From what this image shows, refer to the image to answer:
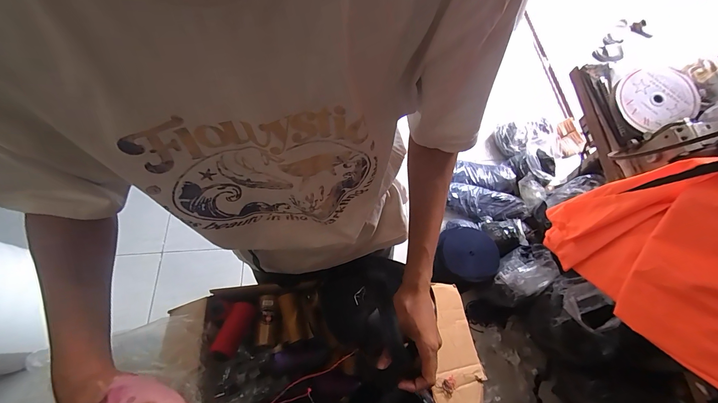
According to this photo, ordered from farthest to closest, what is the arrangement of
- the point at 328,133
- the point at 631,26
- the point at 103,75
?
the point at 631,26 → the point at 328,133 → the point at 103,75

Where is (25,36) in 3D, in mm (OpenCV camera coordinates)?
(-196, -97, 185)

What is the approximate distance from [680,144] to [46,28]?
3.516 ft

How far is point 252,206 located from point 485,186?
1353mm

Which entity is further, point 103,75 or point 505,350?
point 505,350

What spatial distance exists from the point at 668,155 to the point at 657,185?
82 millimetres

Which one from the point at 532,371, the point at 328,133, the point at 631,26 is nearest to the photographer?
the point at 328,133

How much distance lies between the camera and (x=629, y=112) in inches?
32.85

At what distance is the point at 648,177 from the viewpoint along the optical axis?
76.6cm

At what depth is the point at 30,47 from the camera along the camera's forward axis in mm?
189

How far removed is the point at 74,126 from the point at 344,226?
0.276m

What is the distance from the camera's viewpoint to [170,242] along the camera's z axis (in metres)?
1.546

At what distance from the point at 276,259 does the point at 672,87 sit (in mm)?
1071

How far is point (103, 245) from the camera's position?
343 mm

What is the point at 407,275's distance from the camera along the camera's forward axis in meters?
0.459

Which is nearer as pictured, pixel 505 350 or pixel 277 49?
pixel 277 49

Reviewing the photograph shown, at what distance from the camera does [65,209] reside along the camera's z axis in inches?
12.69

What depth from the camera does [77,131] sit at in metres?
0.234

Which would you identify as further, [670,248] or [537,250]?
[537,250]

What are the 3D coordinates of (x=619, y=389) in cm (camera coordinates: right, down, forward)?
(85.3, 61.7, 103.0)

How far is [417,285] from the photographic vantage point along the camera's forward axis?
449mm

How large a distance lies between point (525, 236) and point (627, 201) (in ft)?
1.854

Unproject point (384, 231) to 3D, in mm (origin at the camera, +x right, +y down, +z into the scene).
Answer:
(49, 57, 600)
